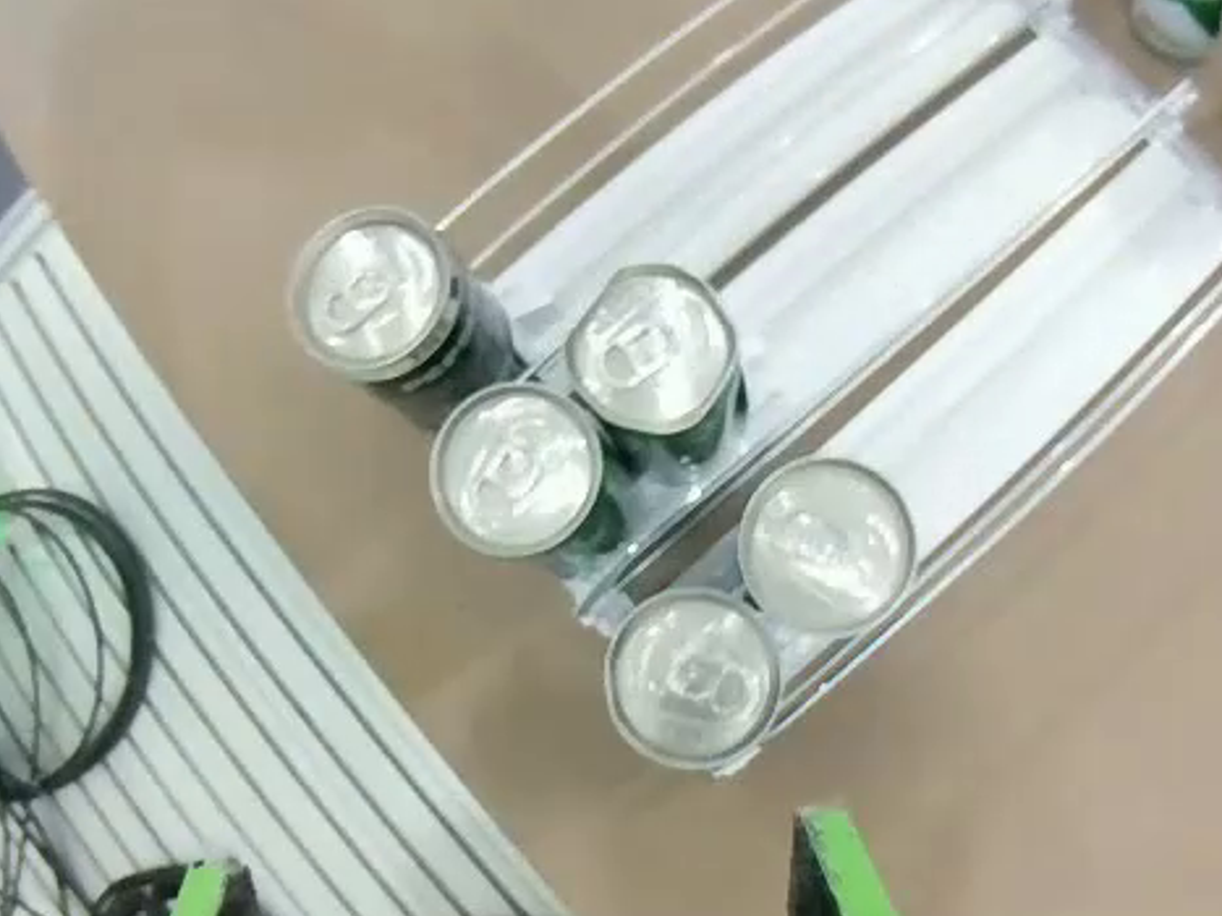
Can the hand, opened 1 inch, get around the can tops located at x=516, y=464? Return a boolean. False
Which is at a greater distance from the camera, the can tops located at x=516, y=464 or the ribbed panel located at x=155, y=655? The ribbed panel
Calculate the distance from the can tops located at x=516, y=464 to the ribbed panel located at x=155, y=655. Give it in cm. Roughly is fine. Roughly 43 centimeters
